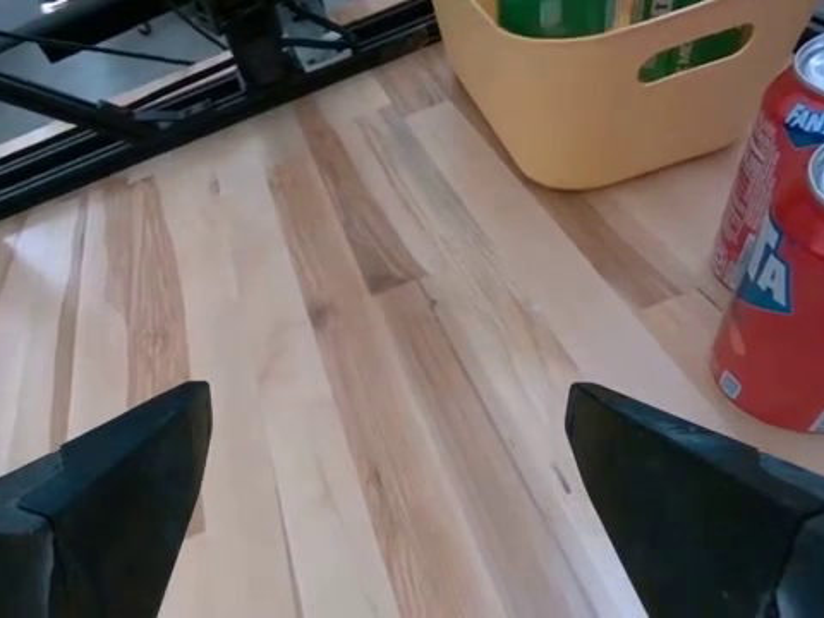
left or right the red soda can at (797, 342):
right
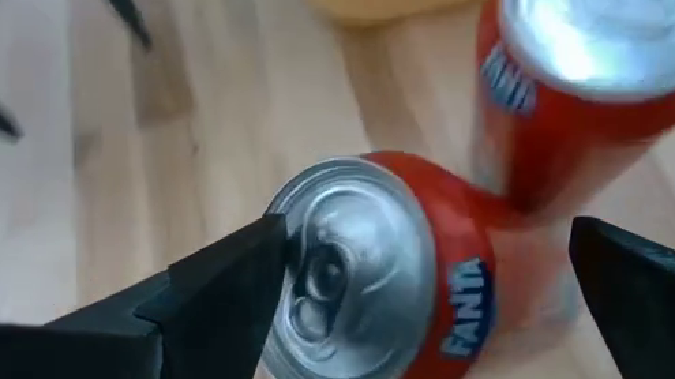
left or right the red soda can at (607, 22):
right
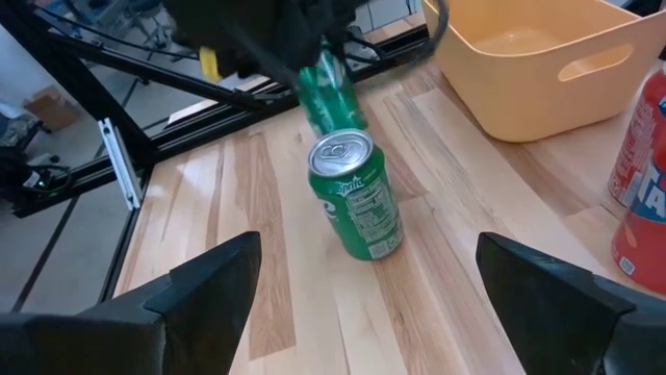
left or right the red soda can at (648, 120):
right
